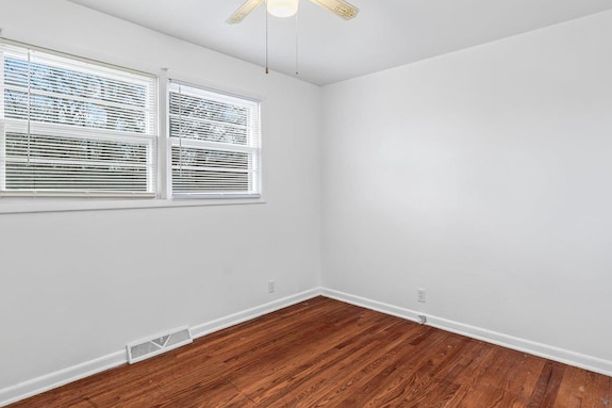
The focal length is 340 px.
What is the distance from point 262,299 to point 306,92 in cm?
240

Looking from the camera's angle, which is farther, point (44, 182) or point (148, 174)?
point (148, 174)

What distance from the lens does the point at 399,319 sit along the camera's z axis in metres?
3.41

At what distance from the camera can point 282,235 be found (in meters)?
3.80

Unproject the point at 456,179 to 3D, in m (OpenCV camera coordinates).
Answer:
(1.37, -0.22, 3.05)

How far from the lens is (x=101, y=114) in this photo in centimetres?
253

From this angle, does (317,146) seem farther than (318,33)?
Yes

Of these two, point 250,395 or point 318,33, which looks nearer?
point 250,395

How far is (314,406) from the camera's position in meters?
2.09

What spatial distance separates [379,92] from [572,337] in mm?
2720

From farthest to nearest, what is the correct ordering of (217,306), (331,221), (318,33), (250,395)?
(331,221)
(217,306)
(318,33)
(250,395)

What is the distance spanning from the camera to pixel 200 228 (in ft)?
10.2

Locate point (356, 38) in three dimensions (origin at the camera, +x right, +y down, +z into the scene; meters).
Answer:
(0.42, -1.38, 2.80)

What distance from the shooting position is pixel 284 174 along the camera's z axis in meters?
3.80

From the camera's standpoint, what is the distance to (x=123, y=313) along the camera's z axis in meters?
2.66

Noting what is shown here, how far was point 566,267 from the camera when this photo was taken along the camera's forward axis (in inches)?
98.1

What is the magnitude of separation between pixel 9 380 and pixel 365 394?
2198 mm

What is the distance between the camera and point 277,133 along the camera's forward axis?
3709mm

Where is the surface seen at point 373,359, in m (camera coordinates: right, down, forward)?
(0.52, 1.19, 2.63)

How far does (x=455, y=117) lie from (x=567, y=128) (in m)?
0.86

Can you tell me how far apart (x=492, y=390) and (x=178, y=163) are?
2.89 meters

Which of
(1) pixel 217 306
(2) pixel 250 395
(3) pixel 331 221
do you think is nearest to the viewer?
(2) pixel 250 395

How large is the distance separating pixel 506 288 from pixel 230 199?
8.40 feet
